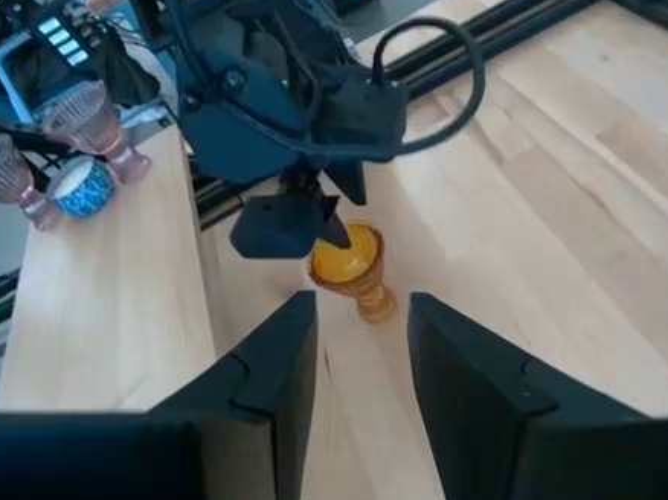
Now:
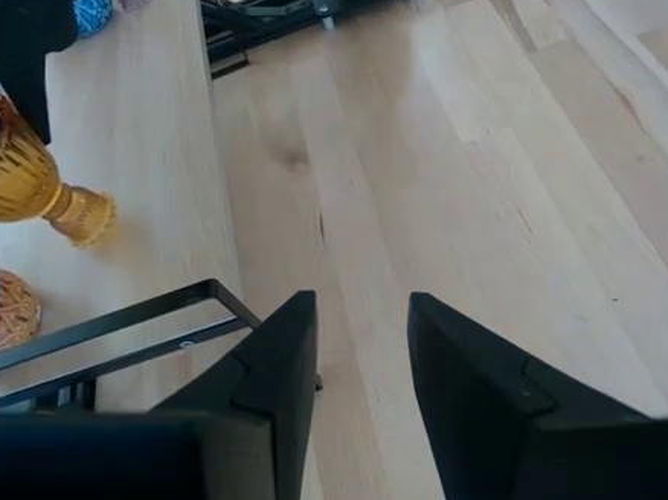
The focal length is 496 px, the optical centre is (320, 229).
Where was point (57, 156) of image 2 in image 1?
[69, 334]
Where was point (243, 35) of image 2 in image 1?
[232, 183]
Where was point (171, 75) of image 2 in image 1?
[167, 243]
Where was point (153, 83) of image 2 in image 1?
[151, 252]
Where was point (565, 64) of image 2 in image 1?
[534, 172]
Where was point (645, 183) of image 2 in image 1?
[632, 280]
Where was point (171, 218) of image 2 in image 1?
[172, 389]
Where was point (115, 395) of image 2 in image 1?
out of view
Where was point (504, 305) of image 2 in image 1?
hidden
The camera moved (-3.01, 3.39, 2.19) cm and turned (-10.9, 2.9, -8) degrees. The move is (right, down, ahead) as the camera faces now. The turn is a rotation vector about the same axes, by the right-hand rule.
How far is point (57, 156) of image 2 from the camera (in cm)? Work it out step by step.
In image 1: (69, 334)
Lens distortion: small
With the camera's turn undone = (69, 334) rotated by (10.9, -2.9, 8) degrees = (35, 202)
Shift in y = 202 − 156 = 46 px
Pixels from centre = 202 − 229 = -27 px
Depth = (focal length × move down − pixels from centre × move ahead) ÷ shift = (496 × 3.39 − (-27) × 2.19) ÷ 46 = (1681.44 − (-59.13)) ÷ 46 = 1740.57 ÷ 46 = 37.8 cm
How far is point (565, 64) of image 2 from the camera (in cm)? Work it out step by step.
In image 1: (534, 172)
Lens distortion: small
With the camera's turn undone = (534, 172) rotated by (10.9, -2.9, 8) degrees = (524, 105)
Shift in x = 524 − 565 = -41 px
Pixels from centre = 524 − 320 = 204 px
Depth = (focal length × move right − pixels from centre × move ahead) ÷ shift = (496 × (-3.01) − 204 × 2.19) ÷ (-41) = (-1492.96 − 446.76) ÷ (-41) = -1939.72 ÷ (-41) = 47.3 cm
